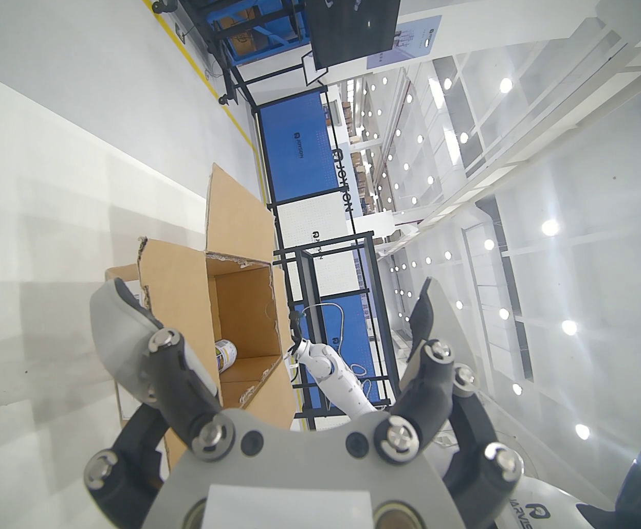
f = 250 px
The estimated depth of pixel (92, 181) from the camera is 0.32 m.
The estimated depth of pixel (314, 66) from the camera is 2.53 m.
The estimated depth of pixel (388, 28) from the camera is 2.28 m.
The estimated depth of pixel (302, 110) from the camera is 3.53 m.
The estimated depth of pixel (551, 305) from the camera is 3.74 m.
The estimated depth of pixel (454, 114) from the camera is 4.44 m.
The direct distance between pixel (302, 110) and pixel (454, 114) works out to 2.83 m.
